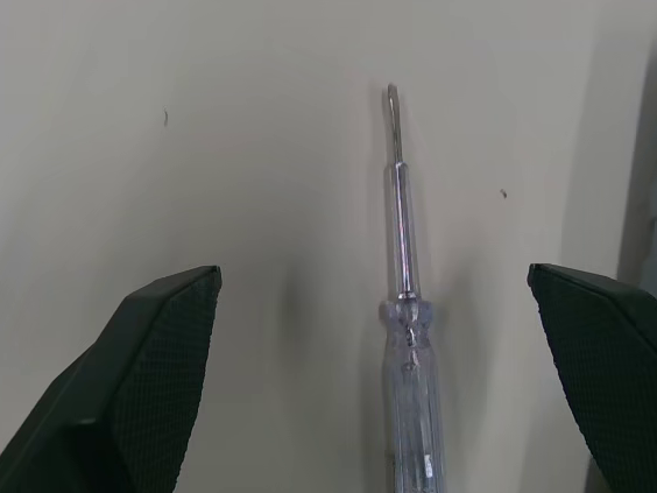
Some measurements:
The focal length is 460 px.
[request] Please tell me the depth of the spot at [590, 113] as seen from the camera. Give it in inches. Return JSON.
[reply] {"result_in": 5.6}
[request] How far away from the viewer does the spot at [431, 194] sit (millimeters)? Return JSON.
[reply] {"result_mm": 129}
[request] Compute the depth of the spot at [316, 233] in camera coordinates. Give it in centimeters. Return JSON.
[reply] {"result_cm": 12.3}
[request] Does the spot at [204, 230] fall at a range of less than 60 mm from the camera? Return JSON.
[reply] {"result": false}
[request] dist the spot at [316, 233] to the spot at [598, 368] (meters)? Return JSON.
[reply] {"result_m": 0.072}
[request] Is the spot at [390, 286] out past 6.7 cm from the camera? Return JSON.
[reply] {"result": true}
